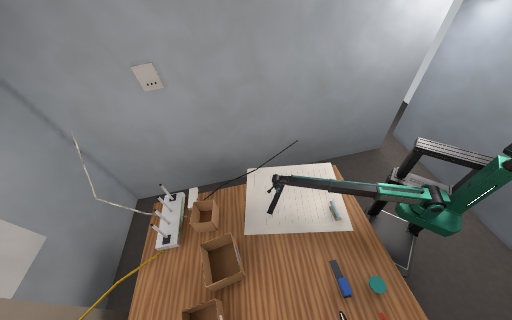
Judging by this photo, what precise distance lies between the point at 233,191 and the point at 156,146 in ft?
3.638

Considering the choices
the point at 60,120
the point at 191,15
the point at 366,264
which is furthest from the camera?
the point at 60,120

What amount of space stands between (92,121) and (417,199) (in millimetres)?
2816

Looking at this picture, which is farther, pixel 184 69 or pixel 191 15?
pixel 184 69

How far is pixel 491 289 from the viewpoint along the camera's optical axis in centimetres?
169.6

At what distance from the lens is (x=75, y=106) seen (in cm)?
173.5

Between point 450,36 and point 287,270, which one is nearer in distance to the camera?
point 287,270

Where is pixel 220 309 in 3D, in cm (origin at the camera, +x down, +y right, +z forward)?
(94.2, -22.4, 119.3)

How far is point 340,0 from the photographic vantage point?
1486 millimetres

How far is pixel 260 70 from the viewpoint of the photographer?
5.825 ft

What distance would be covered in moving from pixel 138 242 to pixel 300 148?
244.8cm

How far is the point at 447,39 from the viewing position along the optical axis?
6.658ft

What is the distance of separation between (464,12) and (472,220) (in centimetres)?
214.4

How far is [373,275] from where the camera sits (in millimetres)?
1267

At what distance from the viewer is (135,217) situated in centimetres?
266.0

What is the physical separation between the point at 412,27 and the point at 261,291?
255.0cm

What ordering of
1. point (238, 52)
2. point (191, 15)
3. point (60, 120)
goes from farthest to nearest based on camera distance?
point (60, 120)
point (238, 52)
point (191, 15)

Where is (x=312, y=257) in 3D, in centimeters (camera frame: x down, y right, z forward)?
(71.2, 41.3, 138.4)

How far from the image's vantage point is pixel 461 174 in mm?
2173

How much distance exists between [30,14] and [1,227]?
4.737 ft

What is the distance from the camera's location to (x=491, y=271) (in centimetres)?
177.9

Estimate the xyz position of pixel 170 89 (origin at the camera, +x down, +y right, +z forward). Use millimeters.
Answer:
(-657, -797, 1765)

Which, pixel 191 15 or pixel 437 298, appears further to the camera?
pixel 437 298
